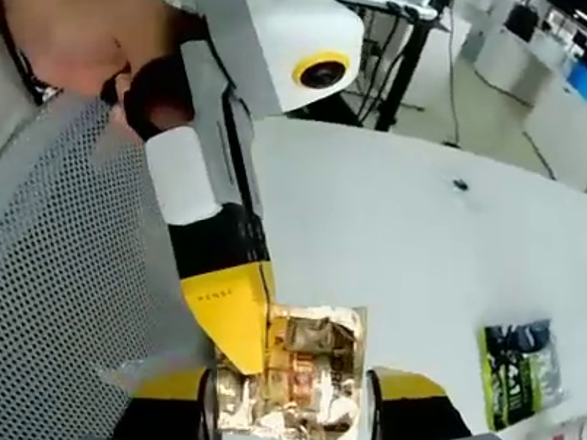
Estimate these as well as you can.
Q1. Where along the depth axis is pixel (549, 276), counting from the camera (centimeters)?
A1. 33.3 centimeters

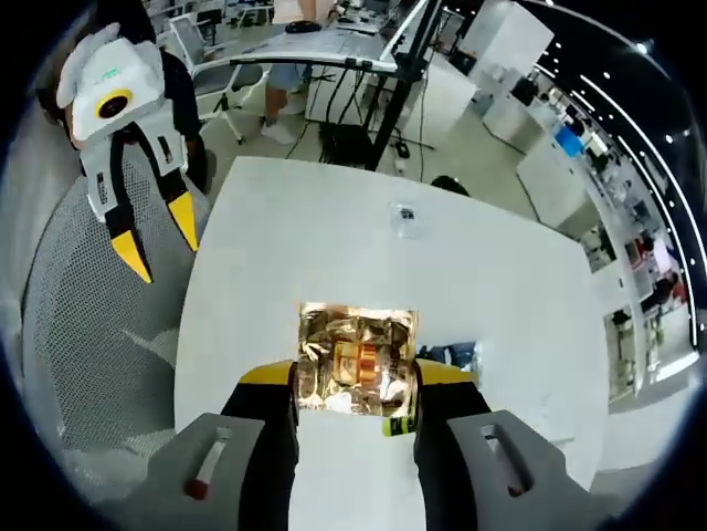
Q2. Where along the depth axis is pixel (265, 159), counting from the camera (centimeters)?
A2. 35.2 centimeters

